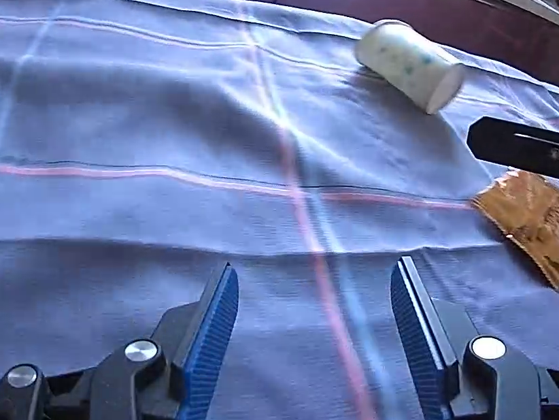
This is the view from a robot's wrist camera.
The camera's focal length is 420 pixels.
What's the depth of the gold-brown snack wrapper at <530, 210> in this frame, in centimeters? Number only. 26.6
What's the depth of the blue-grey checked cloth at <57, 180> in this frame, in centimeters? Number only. 16.5
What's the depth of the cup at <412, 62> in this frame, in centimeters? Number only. 32.8
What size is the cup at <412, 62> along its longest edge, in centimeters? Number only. 9.4
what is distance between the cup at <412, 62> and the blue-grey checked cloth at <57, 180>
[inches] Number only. 10.7
